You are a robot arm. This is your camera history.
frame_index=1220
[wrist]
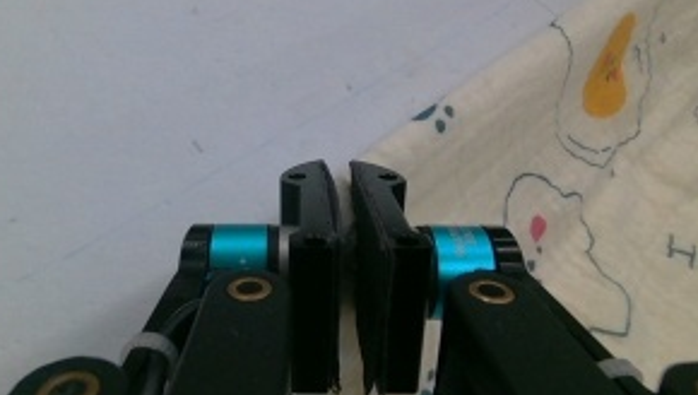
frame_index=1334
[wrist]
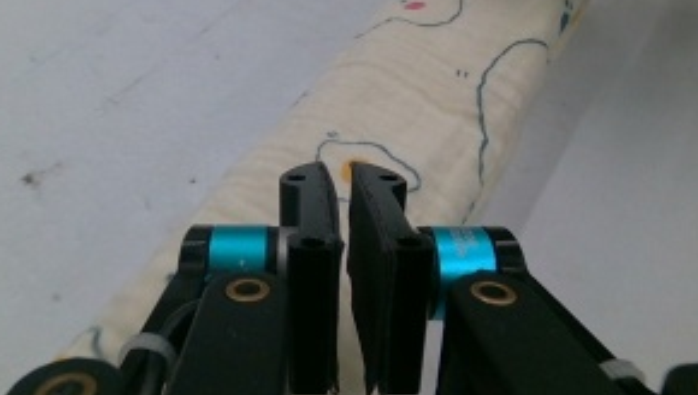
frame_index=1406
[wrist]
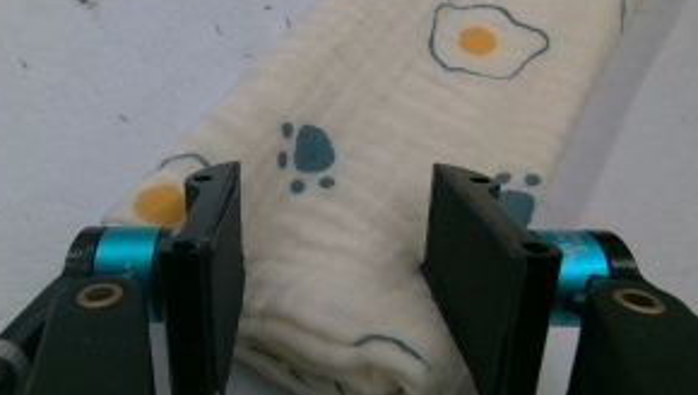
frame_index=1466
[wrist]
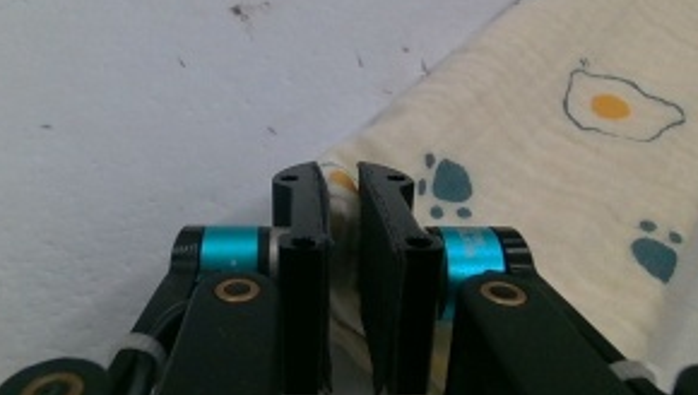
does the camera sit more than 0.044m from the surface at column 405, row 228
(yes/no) yes
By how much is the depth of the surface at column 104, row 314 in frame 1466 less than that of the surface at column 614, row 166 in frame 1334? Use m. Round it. 0.11m
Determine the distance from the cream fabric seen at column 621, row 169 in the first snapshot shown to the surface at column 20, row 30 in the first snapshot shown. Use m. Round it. 0.23m
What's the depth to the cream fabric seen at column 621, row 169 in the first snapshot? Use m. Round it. 0.21m
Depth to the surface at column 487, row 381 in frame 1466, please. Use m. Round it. 0.07m
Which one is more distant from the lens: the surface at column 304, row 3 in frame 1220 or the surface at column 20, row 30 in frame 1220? the surface at column 304, row 3 in frame 1220
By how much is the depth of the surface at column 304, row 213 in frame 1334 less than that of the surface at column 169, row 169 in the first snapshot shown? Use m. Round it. 0.08m
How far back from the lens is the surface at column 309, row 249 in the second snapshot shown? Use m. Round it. 0.08m
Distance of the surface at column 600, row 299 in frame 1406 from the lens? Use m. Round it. 0.07m
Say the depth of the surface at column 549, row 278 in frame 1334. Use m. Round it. 0.18m
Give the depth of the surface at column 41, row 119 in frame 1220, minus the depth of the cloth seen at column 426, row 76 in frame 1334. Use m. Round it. -0.03m
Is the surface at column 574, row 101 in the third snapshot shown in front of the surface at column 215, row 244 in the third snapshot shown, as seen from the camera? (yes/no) no
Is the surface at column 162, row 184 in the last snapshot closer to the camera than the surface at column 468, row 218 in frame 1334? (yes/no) yes
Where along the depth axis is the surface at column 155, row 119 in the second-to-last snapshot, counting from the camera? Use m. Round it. 0.13m
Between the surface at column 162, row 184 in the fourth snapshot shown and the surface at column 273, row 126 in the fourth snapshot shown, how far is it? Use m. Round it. 0.03m
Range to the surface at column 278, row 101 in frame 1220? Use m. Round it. 0.19m
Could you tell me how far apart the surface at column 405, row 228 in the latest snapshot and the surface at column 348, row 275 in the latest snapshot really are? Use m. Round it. 0.02m
